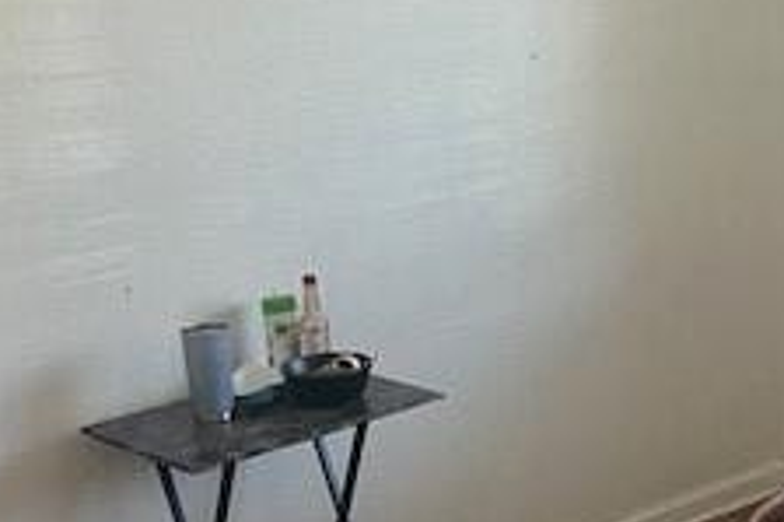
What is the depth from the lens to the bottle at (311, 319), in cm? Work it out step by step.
Edge pixels: (311, 271), (314, 355)
Physical size parallel to the image plane ≈ 16.3 cm
Size in pixels = √((314 − 311)² + (355 − 271)²) = 84 px
Focal length ≈ 1640 px
Distance = focal length × physical size ÷ size in pixels = 1640 × 16.3 ÷ 84 = 318.2 cm
